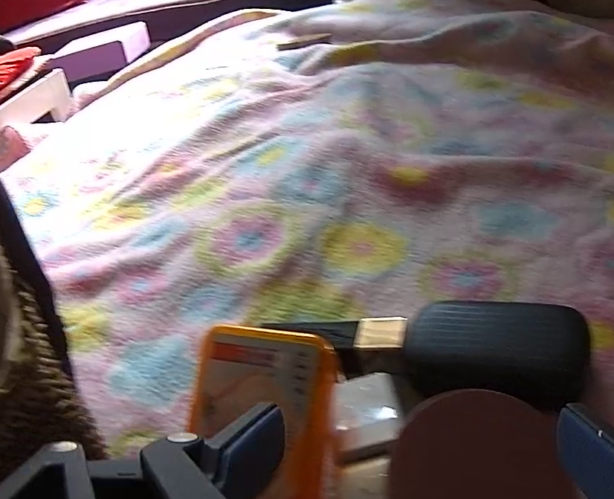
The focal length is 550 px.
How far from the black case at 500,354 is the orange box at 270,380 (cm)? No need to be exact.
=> 9 centimetres
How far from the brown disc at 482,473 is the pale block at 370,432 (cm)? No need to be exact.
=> 5 centimetres
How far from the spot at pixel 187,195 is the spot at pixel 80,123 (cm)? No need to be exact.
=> 35 centimetres
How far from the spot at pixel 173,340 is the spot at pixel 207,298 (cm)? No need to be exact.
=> 4 centimetres
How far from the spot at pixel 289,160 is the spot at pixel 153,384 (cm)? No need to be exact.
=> 20 centimetres
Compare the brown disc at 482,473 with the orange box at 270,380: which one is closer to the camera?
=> The brown disc is closer.
